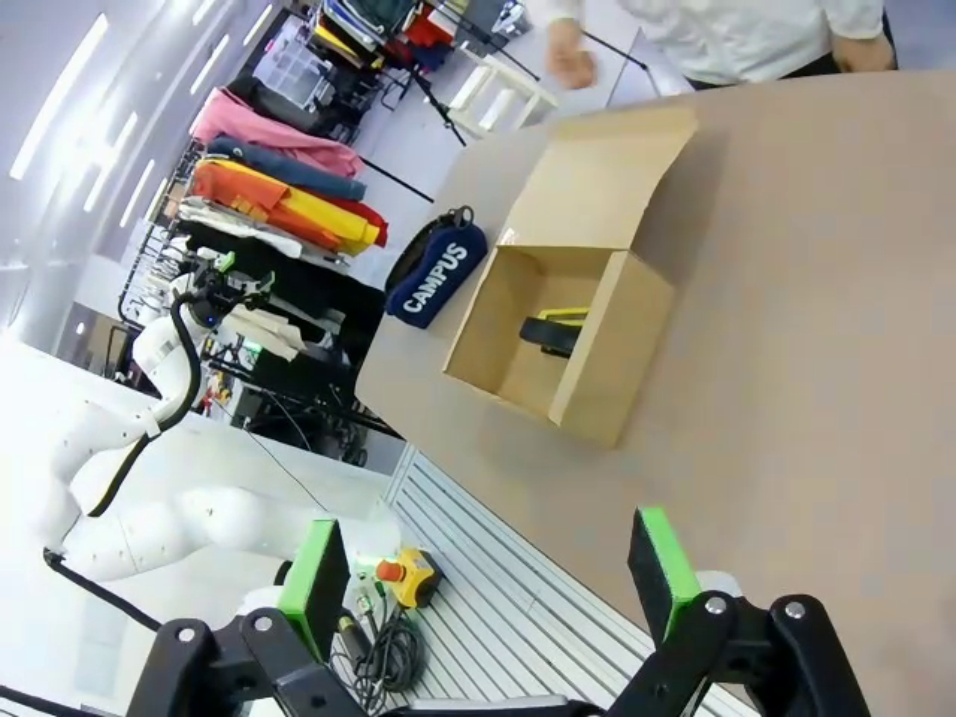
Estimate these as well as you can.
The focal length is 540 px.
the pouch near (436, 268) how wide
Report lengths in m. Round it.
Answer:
0.11 m
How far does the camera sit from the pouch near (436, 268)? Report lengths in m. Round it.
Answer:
0.88 m
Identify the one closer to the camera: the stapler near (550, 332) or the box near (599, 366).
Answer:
The box
